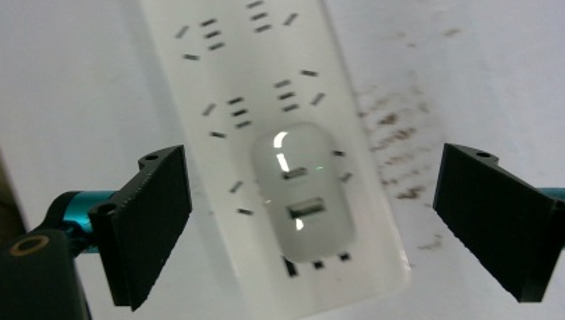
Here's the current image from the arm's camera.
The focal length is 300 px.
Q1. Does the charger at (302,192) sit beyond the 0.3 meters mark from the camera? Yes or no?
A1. no

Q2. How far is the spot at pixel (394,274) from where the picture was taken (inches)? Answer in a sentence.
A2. Along the camera's viewing axis, the spot at pixel (394,274) is 6.0 inches out.

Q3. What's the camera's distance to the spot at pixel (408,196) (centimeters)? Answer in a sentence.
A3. From the lens, the spot at pixel (408,196) is about 17.8 centimeters away.

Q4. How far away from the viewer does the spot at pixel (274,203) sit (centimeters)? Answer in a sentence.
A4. The spot at pixel (274,203) appears at a camera distance of 15.4 centimeters.

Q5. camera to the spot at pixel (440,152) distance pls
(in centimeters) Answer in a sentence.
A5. The distance from the camera to the spot at pixel (440,152) is 17.6 centimeters.

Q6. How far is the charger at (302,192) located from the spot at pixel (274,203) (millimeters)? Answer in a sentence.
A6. Taking depth into account, the charger at (302,192) and the spot at pixel (274,203) are 15 millimeters apart.

